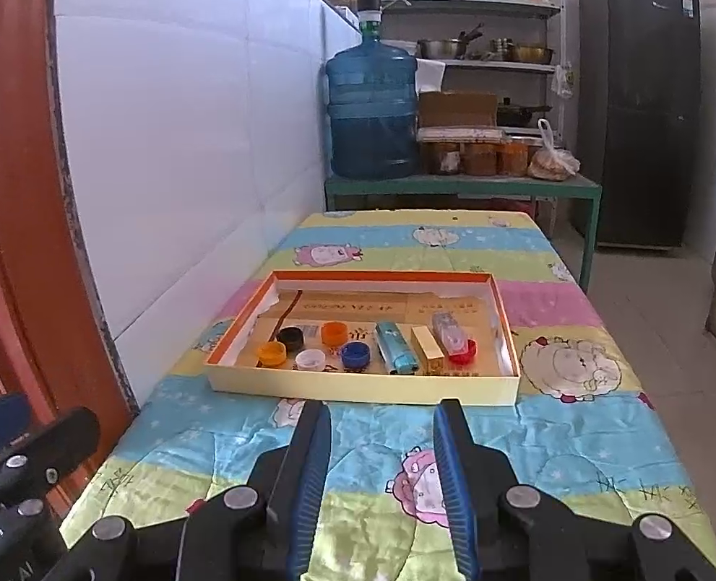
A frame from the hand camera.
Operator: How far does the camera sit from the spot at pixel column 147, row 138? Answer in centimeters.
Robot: The camera is 41.7 centimeters from the spot at pixel column 147, row 138.
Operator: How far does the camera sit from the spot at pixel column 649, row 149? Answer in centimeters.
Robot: The camera is 181.0 centimeters from the spot at pixel column 649, row 149.
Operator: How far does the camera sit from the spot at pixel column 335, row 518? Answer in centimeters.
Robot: The camera is 28.9 centimeters from the spot at pixel column 335, row 518.
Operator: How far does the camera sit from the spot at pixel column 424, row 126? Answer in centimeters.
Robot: The camera is 128.7 centimeters from the spot at pixel column 424, row 126.
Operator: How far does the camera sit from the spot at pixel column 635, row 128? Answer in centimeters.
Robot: The camera is 177.8 centimeters from the spot at pixel column 635, row 128.
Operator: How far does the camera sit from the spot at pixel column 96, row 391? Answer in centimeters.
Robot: The camera is 35.2 centimeters from the spot at pixel column 96, row 391.
